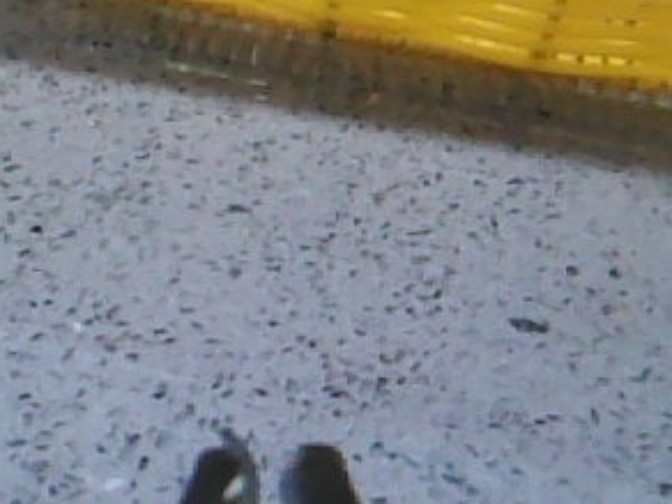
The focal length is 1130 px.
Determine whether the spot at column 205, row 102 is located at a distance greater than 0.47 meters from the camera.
no

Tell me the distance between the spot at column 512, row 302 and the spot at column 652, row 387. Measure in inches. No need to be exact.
approximately 1 inch

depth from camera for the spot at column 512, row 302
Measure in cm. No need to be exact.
approximately 20 centimeters

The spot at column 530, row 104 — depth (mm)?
approximately 251 millimeters

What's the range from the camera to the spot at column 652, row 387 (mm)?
approximately 193 millimeters

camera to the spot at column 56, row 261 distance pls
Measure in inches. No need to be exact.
approximately 8 inches

